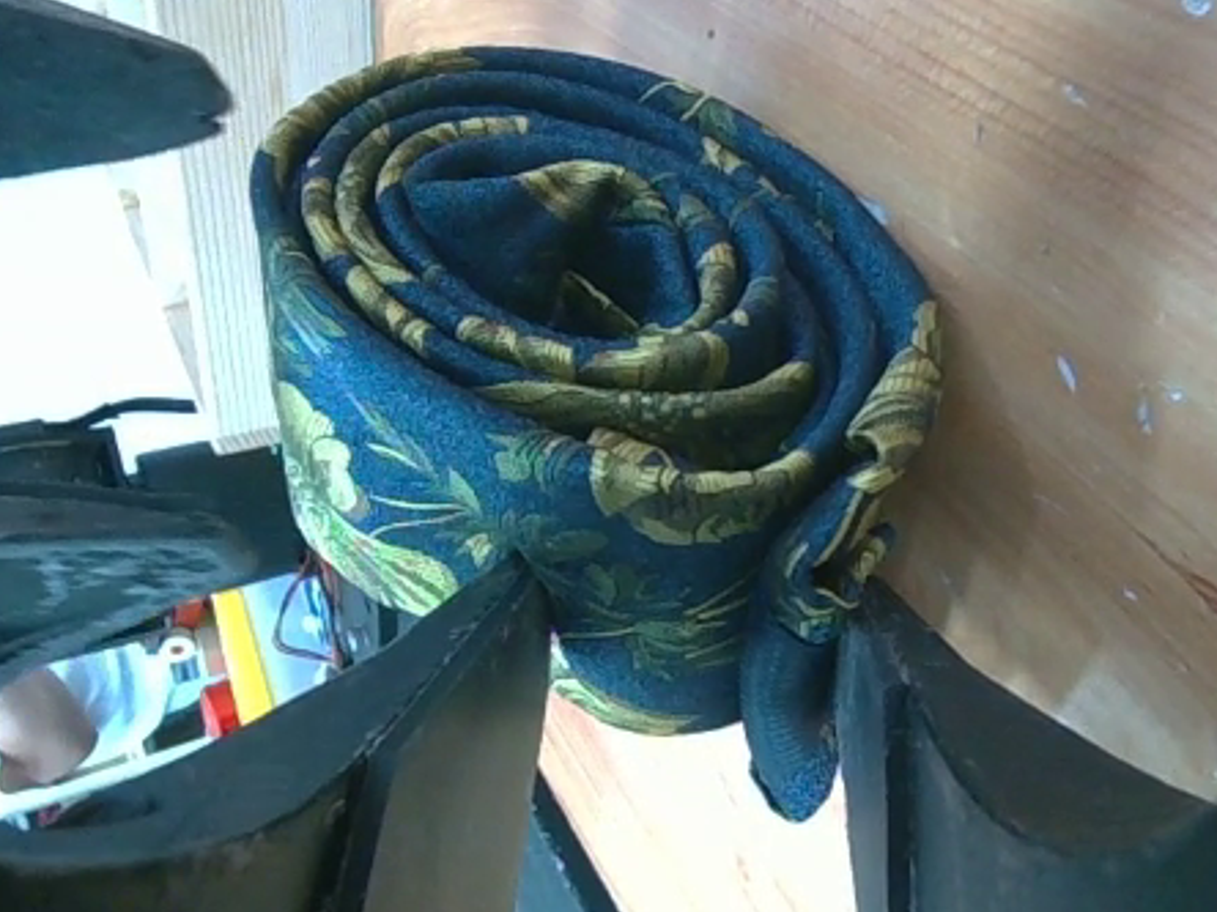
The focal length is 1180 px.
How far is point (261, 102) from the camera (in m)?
0.307
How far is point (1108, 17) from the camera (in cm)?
11.4
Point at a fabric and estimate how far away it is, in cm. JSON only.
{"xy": [623, 464], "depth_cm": 12.6}
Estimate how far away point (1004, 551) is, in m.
0.144
